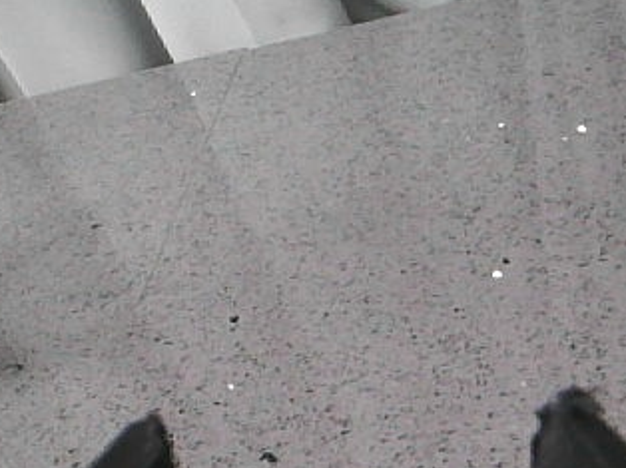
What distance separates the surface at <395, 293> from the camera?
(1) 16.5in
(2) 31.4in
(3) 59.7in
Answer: (1) 16.5in
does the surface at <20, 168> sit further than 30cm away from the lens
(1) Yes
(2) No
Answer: (1) Yes
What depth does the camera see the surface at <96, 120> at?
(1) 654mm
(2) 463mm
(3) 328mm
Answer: (1) 654mm
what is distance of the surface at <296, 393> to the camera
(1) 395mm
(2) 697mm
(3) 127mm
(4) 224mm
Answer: (1) 395mm
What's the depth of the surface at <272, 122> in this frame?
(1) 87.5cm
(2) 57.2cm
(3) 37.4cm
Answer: (2) 57.2cm
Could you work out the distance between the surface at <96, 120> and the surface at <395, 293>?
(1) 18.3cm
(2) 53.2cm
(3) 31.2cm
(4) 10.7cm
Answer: (3) 31.2cm
